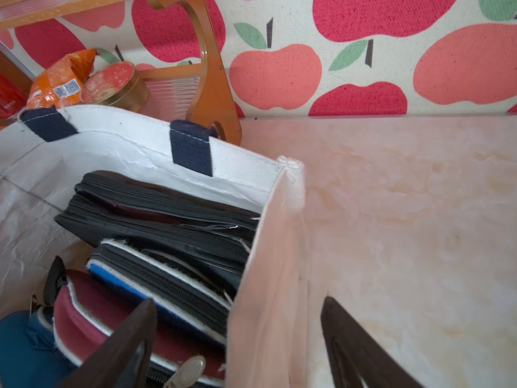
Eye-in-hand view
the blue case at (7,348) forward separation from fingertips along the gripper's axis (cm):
4
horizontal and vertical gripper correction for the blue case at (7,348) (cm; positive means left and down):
(19, 10)
